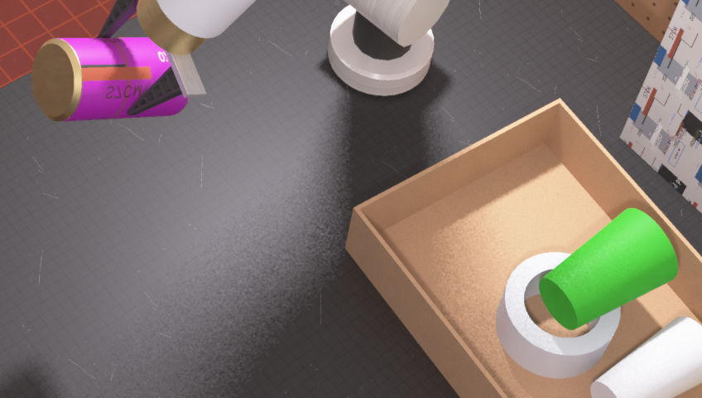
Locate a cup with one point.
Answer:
(609,270)

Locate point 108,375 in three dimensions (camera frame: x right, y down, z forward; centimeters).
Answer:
(-22.7, 16.4, 145.5)

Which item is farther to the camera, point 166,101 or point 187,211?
point 187,211

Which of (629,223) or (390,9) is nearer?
(629,223)

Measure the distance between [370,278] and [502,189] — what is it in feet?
0.595

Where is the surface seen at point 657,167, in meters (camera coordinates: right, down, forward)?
(0.324, -0.034, 1.647)

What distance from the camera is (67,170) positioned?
1573mm

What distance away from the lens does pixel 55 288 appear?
58.99 inches

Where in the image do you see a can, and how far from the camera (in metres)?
(98,78), 1.229 metres

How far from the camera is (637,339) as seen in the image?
1535 millimetres

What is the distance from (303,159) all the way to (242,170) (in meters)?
0.065

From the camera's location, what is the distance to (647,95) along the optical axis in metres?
1.597

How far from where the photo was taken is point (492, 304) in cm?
153.8

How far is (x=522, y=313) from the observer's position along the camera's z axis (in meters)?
1.481

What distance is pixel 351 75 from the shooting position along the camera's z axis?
5.414 feet

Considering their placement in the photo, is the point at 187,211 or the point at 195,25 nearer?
the point at 195,25

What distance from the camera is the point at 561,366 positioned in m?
1.481

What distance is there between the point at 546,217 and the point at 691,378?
23.6cm

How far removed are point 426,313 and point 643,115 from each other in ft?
1.122
